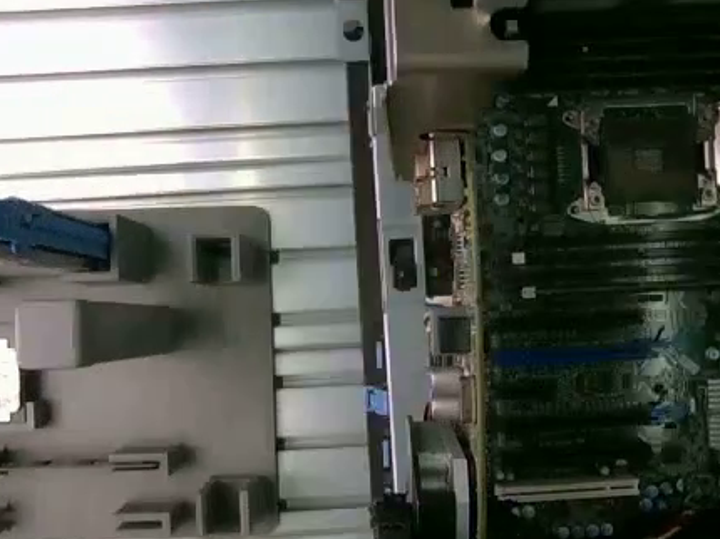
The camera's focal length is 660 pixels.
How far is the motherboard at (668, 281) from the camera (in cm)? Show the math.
Real span ≈ 26.1 cm
Edges: (648, 95), (694, 511)
Apparent span = √((694 − 648)² + (511 − 95)²) = 419 px
Depth = focal length × real span / apparent span = 660 × 26.1 / 419 = 41.1 cm
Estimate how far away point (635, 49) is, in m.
0.402
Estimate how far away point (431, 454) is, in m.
0.142
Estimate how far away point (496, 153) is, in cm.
39.6
